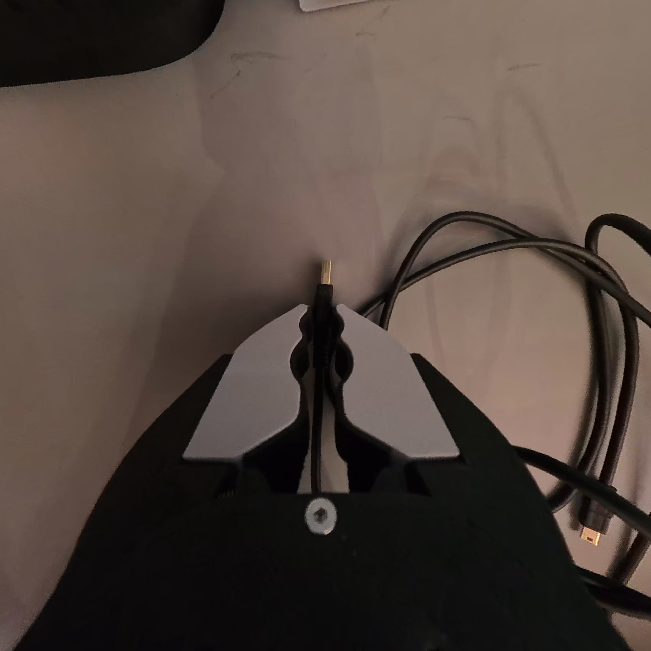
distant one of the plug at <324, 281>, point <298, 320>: plug at <324, 281>
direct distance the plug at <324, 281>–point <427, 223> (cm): 6
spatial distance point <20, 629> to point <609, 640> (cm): 26
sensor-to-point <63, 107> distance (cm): 15
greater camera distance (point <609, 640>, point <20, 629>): point <20, 629>
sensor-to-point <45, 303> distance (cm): 15
